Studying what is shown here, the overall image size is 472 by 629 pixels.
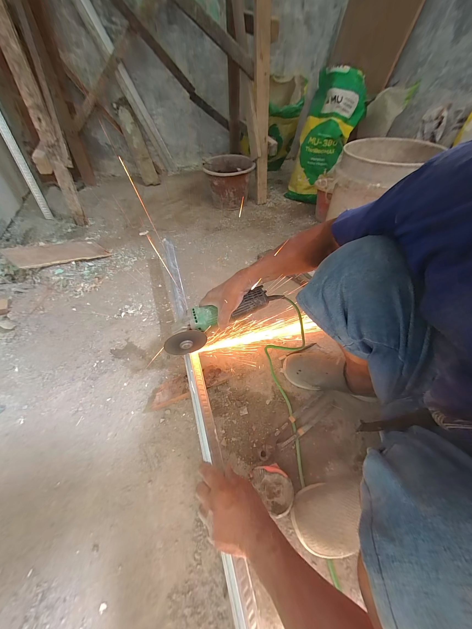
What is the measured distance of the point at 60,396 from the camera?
20.32 inches

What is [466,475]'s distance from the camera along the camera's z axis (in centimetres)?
15.0

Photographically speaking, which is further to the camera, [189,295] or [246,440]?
[189,295]

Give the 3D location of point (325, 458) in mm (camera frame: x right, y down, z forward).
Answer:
(201, 323, 454)

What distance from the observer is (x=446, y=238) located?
19.0cm

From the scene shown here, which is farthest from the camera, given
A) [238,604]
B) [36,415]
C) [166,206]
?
[166,206]

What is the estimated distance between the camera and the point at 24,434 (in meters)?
0.47

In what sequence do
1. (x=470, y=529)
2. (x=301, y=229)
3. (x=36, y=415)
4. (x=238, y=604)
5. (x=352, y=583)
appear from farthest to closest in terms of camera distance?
(x=301, y=229)
(x=36, y=415)
(x=352, y=583)
(x=238, y=604)
(x=470, y=529)

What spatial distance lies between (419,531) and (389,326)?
0.22m

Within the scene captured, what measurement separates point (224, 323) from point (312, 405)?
306mm

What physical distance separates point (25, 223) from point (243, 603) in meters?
1.54

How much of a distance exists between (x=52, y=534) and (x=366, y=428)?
57.3 centimetres

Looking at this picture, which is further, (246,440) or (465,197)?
(246,440)

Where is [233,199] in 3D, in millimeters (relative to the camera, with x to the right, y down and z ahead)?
(-13, -623, 1098)

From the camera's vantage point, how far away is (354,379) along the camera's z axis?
477mm

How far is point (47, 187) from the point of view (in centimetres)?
121.8

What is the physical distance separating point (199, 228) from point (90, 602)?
1.16 meters

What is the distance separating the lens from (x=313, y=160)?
1017mm

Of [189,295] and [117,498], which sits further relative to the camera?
[189,295]

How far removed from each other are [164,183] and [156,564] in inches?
66.15

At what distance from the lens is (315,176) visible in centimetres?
109.1

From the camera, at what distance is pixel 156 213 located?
111.2 centimetres

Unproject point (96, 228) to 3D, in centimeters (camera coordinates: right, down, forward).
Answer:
(-69.0, -42.3, 100.1)
